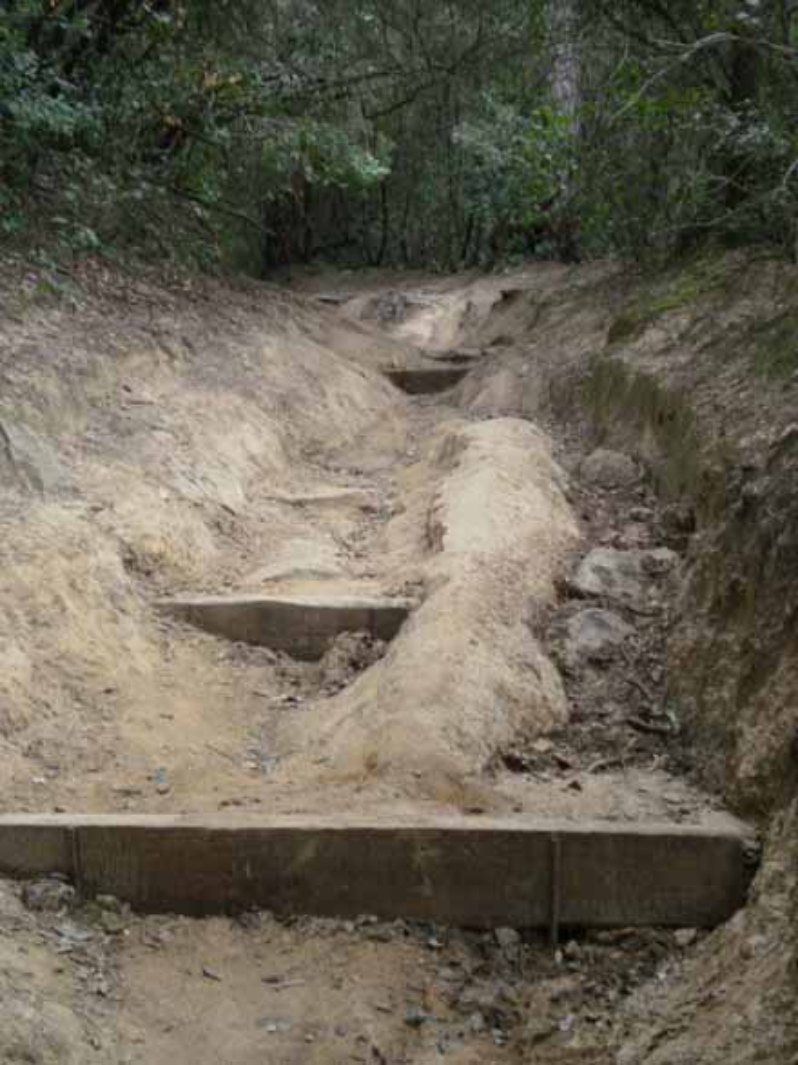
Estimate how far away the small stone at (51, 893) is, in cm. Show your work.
Edge pixels: (20, 894), (75, 895)
Actual span ≈ 18.7 cm
Span in pixels = √((75 - 20)² + (895 - 894)²) = 55 px
Focal length ≈ 1140 px
Depth = focal length × actual span / span in pixels = 1140 × 18.7 / 55 = 387.6 cm
